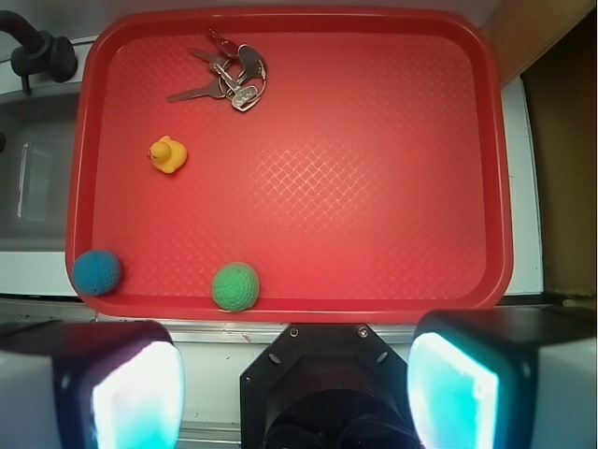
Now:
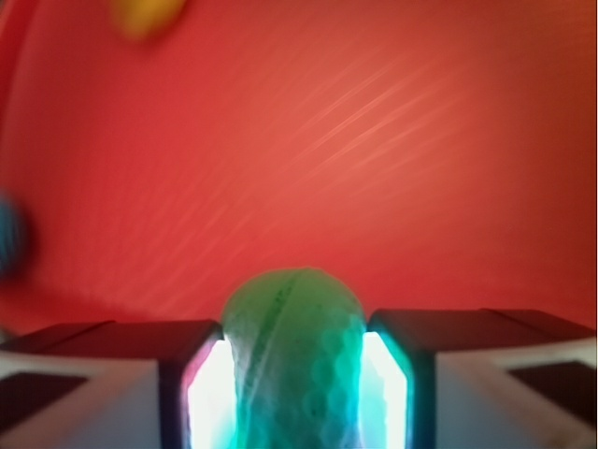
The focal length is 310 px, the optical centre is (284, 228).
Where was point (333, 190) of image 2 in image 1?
[265, 225]
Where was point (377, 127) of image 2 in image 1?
[279, 198]
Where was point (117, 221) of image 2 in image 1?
[173, 251]
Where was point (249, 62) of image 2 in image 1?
[224, 176]
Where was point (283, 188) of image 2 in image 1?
[245, 227]
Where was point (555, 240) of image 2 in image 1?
[360, 233]
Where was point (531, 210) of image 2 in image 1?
[347, 222]
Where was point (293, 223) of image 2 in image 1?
[251, 241]
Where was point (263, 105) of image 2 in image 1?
[232, 194]
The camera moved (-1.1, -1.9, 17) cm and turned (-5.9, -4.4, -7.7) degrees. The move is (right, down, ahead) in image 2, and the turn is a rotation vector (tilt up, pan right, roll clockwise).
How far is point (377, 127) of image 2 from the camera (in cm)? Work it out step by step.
In image 1: (279, 198)
Lens distortion: small
Corrected for the turn = (279, 198) rotated by (5.9, 4.4, 7.7) degrees = (309, 167)
Shift in x = 309 − 377 = -68 px
Pixels from centre = 309 − 284 = 25 px
Depth = (focal length × move right − pixels from centre × move ahead) / shift = (310 × (-1.1) − 25 × 17) / (-68) = (-341 − 425) / (-68) = -766 / (-68) = 11.3 cm
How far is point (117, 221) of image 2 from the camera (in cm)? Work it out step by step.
In image 1: (173, 251)
Lens distortion: small
Corrected for the turn = (173, 251) rotated by (5.9, 4.4, 7.7) degrees = (199, 206)
Shift in x = 199 − 117 = 82 px
Pixels from centre = 199 − 284 = -85 px
Depth = (focal length × move right − pixels from centre × move ahead) / shift = (310 × (-1.1) − (-85) × 17) / 82 = (-341 − (-1445)) / 82 = 1104 / 82 = 13.5 cm
